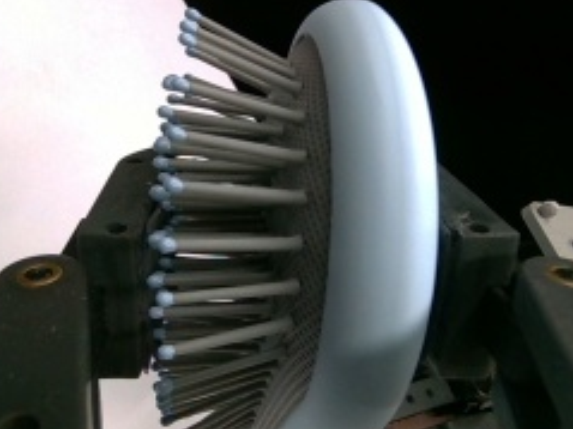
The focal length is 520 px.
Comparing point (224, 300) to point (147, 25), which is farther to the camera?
point (147, 25)

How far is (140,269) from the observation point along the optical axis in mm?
83

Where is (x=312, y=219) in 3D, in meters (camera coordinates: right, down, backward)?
(0.004, 0.001, -0.086)

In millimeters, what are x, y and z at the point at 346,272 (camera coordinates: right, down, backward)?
(8, 8, -77)

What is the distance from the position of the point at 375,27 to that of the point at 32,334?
0.226 feet

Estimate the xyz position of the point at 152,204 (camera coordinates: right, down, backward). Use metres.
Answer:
(-0.024, -0.002, -0.092)

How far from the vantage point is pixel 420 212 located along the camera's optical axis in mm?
76

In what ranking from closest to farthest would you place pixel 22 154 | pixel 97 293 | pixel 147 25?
1. pixel 97 293
2. pixel 22 154
3. pixel 147 25

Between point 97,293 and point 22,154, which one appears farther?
point 22,154

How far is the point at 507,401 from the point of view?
79mm

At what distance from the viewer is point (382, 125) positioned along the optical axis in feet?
0.254

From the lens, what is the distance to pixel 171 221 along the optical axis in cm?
9.0

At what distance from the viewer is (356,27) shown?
86mm

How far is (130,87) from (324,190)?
38.6 cm

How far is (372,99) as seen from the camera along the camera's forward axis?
0.079 m

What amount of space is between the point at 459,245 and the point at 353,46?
36mm

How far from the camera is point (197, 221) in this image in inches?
3.58

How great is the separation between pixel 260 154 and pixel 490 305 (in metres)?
0.045

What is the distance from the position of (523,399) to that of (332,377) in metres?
0.027

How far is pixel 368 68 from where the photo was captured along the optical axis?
0.266 ft

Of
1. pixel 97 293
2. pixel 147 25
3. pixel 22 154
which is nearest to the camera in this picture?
pixel 97 293

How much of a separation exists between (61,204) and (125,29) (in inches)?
8.41
